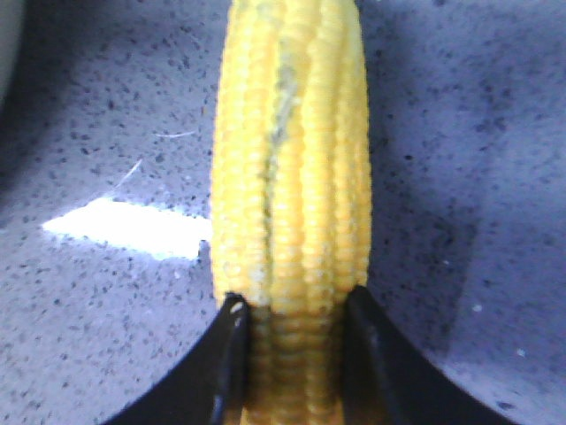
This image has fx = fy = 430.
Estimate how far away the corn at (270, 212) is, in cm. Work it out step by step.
Physical size ≈ 4.3 cm
Edge pixels: (210, 212), (370, 212)
Size in the image = 370 − 210 = 160 px
Distance = focal length × physical size / size in the image = 430 × 4.3 / 160 = 11.6 cm
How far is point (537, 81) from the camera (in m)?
0.157
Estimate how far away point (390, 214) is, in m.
0.163
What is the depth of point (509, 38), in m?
0.156
